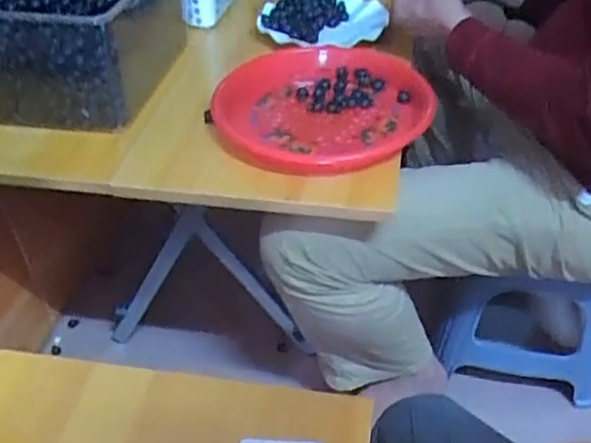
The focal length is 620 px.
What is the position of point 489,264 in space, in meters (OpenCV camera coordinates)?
(0.237, 0.053, 0.746)

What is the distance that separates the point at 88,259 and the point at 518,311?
2.576ft

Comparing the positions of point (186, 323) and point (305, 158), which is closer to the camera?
point (305, 158)

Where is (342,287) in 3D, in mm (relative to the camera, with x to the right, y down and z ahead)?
(54, 76, 713)

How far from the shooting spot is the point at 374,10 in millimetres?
913

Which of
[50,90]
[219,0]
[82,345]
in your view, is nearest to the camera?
[50,90]

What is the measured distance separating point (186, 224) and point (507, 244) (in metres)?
0.49

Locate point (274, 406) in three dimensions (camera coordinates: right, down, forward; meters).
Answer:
(-0.016, 0.140, 0.466)

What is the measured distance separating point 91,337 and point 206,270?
269 millimetres

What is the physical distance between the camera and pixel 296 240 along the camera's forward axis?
26.52 inches

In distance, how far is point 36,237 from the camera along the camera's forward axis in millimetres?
1033

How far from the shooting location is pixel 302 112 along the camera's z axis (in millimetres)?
746

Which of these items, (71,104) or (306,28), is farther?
(306,28)

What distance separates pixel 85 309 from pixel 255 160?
0.63 meters

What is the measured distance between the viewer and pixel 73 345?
1128mm

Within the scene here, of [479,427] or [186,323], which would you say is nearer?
[479,427]

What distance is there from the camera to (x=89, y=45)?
65.9 centimetres

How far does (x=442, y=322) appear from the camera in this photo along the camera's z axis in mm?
950

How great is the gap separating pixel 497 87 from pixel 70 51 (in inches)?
18.66

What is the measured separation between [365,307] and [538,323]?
0.61 meters

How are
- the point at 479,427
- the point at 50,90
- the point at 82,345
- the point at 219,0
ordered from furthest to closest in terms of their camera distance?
the point at 82,345, the point at 219,0, the point at 50,90, the point at 479,427

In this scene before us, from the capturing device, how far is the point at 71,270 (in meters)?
1.10

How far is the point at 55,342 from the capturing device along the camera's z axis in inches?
44.85
